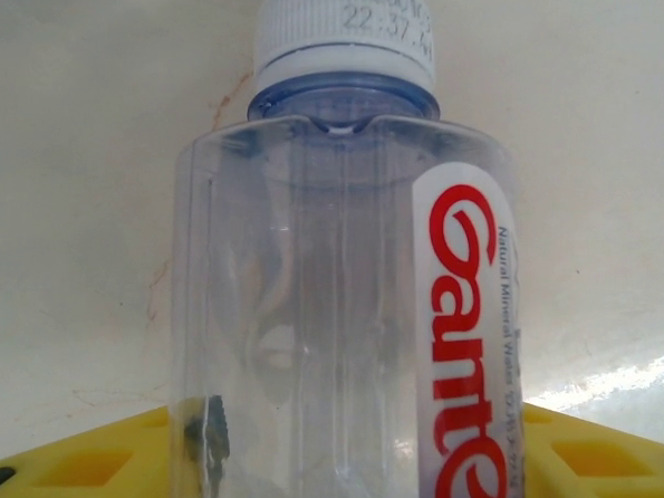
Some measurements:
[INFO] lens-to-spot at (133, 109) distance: 114 millimetres
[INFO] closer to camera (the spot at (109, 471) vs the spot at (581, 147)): The spot at (109, 471)
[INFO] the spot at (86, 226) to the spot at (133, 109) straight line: 34 millimetres
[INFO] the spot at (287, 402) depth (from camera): 62 millimetres
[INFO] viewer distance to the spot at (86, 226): 121 millimetres
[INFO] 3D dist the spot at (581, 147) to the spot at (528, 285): 36 millimetres
